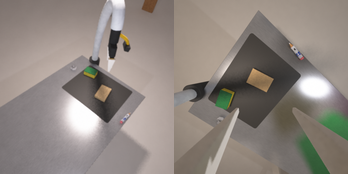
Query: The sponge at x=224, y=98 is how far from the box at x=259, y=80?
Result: 19.2 cm
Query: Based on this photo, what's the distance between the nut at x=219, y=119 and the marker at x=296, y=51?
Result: 52.1 cm
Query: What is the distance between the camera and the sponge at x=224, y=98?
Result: 35.6 cm
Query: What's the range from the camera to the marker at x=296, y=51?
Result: 34.1 cm
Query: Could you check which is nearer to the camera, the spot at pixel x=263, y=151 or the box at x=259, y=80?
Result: the box at x=259, y=80
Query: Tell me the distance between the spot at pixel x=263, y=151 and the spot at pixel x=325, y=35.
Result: 137.1 cm
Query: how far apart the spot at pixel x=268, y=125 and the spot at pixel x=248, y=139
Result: 15.7 cm
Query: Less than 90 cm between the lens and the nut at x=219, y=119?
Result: yes
